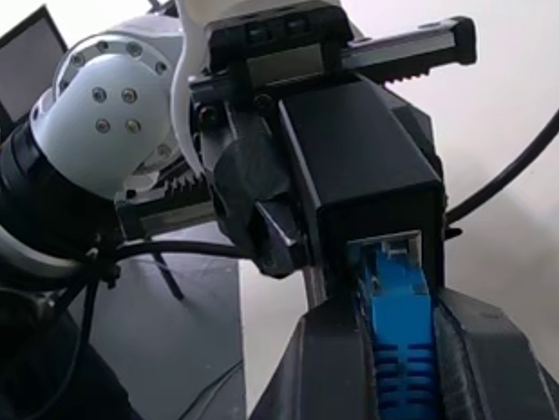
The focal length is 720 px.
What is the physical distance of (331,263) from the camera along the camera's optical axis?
0.344ft

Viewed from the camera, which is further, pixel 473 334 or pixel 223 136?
pixel 223 136

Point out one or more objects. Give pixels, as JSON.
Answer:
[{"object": "blue Ethernet cable", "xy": [400, 343]}]

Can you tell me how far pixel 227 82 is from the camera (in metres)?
0.17

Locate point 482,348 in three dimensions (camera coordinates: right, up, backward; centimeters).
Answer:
(2.1, -1.5, -7.4)

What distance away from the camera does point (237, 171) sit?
0.14 m

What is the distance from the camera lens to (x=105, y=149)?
275 millimetres

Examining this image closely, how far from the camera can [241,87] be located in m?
0.17

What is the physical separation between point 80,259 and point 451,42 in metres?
0.20

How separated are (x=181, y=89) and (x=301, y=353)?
0.458 feet

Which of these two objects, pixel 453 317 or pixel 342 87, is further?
pixel 342 87

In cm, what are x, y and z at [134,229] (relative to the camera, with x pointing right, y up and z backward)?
(-3.7, -0.5, -18.4)

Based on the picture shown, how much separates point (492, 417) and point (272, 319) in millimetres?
268

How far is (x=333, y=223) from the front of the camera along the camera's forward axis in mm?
103

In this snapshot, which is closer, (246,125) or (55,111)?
(246,125)

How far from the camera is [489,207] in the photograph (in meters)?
0.31

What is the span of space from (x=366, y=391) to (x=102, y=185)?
0.23 meters

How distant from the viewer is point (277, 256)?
12.3cm
